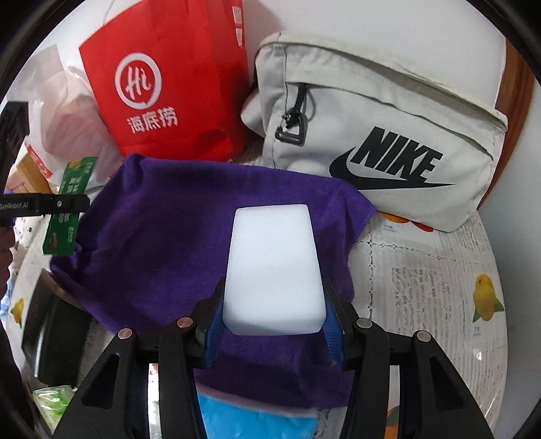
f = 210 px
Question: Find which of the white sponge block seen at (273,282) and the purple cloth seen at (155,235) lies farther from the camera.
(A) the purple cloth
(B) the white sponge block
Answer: A

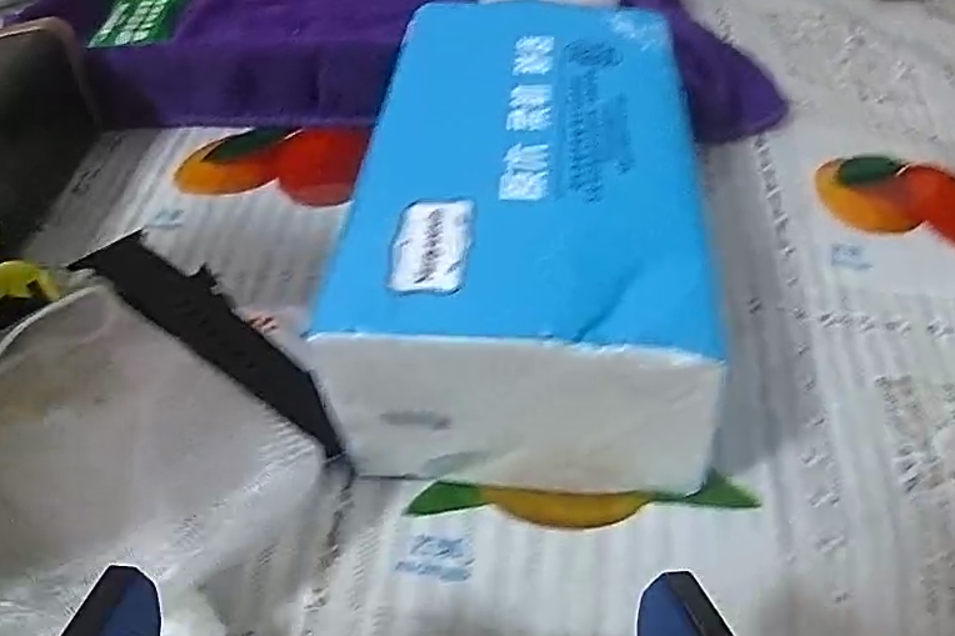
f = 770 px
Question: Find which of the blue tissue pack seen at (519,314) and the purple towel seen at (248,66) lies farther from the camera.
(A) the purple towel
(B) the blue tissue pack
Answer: A

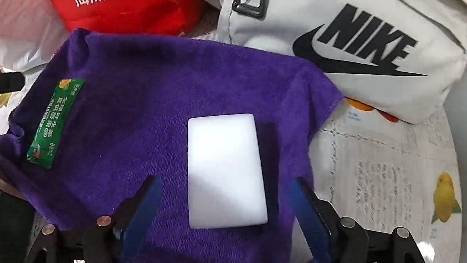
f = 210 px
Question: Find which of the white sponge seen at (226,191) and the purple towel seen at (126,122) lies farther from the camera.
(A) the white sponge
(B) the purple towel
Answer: B

